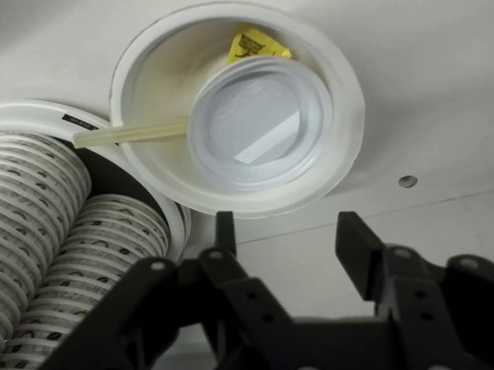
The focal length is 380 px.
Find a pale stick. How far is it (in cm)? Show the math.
Position in the image: (129, 133)
Edges: (73, 140), (186, 125)
Apparent size = √((186 - 73)² + (140 - 125)²) = 114 px
Real size ≈ 7.3 cm
Depth = focal length · real size / apparent size = 380 · 7.3 / 114 = 24.3 cm
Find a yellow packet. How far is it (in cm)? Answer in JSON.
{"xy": [253, 45], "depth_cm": 23.2}
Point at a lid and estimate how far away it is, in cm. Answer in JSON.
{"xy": [260, 124], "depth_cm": 27.2}
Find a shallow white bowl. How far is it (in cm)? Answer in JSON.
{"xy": [159, 77], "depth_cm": 24.9}
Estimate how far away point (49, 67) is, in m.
0.281
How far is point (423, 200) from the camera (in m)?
0.318
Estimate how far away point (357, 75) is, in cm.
25.1
